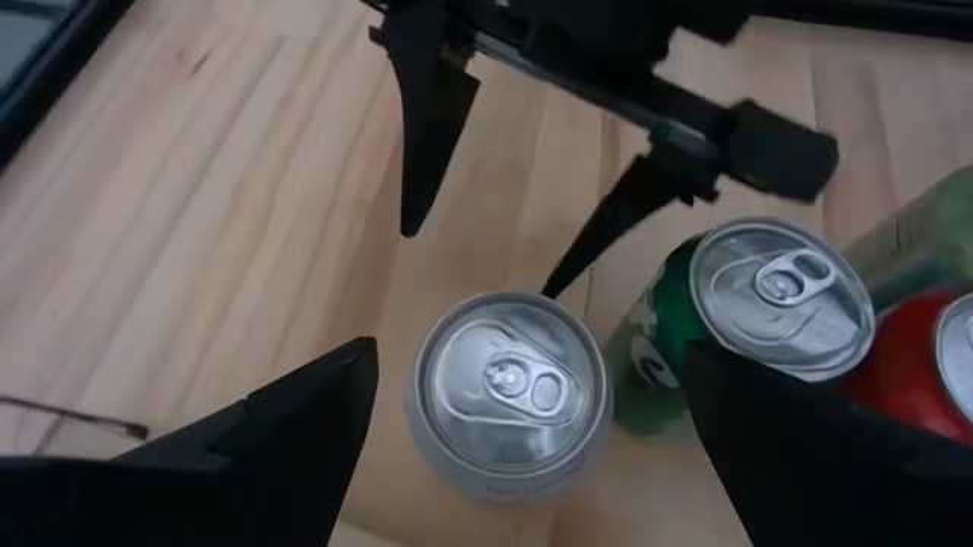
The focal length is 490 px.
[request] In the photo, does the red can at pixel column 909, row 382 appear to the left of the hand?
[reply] no
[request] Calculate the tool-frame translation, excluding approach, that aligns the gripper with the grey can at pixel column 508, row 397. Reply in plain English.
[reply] The gripper should go 0.005 m to the left and 0.028 m down.
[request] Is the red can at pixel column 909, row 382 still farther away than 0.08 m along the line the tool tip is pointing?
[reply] no
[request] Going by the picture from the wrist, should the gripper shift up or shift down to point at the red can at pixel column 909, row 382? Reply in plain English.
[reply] Camera frame says down.
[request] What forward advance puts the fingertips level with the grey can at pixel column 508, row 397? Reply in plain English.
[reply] Approximately 0.030 m.
